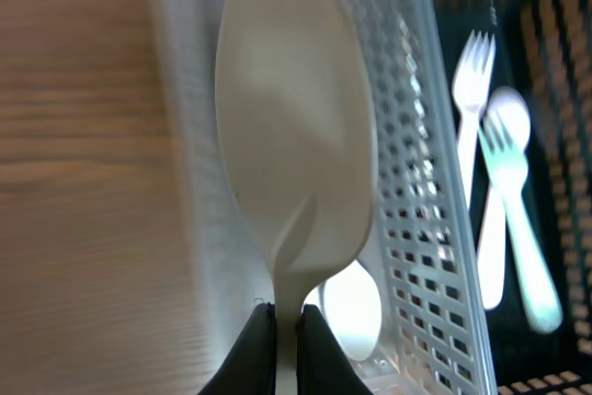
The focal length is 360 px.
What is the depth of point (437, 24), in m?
0.26
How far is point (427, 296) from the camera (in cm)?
20.4
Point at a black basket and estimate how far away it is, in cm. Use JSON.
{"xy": [564, 37], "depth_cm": 22.2}
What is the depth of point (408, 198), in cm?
21.2
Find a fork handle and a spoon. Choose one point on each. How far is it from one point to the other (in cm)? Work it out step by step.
Fork handle: pixel (539, 296), depth ≈ 25.6 cm
Spoon: pixel (508, 105), depth ≈ 25.7 cm
Difference across the image ≈ 14.1 cm
Depth difference = 25.7 − 25.6 = 0.1 cm
Total distance = √(difference across the image² + depth difference²) = √(14.1² + 0.1²) = 14.1 cm
